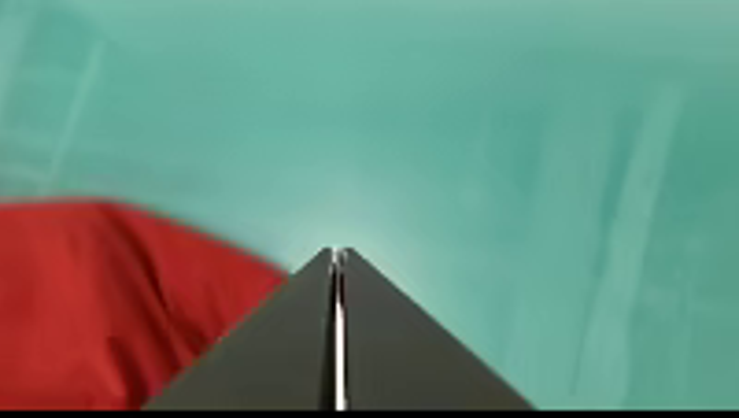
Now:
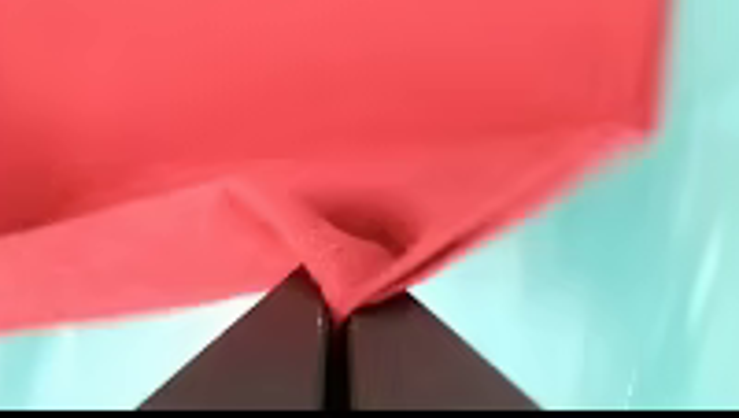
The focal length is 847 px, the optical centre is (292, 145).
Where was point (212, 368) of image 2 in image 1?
on the gripper
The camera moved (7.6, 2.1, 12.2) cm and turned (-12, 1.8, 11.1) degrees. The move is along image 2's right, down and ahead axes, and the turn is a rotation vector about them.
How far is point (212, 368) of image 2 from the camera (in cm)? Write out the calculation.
In image 1: it moves with the camera, so can't triangulate
Depth by eye ≈ 11.4 cm
